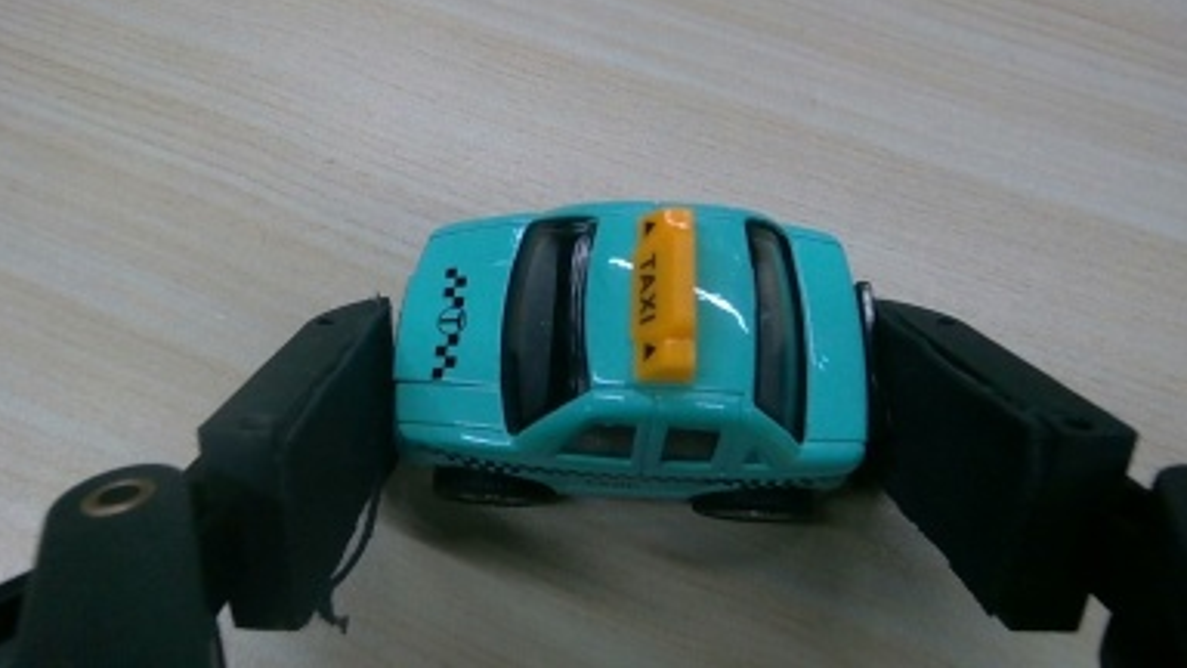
Q: Would a ruler show the teal toy taxi at 629,354 as wider than 0.015 m?
A: Yes.
Q: Report the depth value at the teal toy taxi at 629,354.
A: It's roughly 0.070 m from the lens.
Q: The teal toy taxi at 629,354 length?
A: Approximately 0.054 m.
